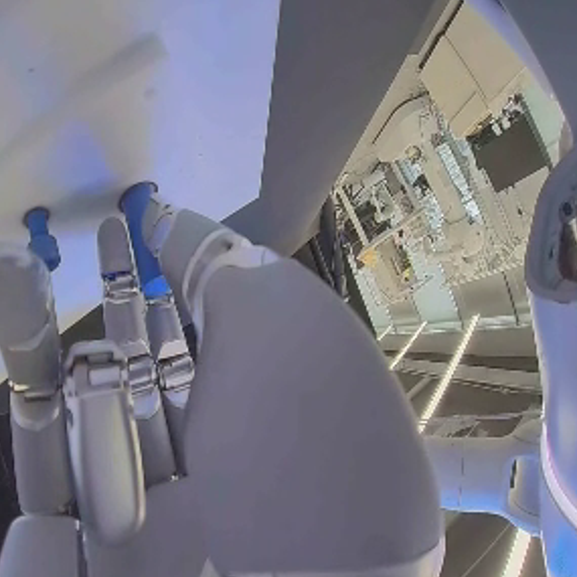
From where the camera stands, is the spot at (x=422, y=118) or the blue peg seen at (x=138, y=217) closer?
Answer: the blue peg seen at (x=138, y=217)
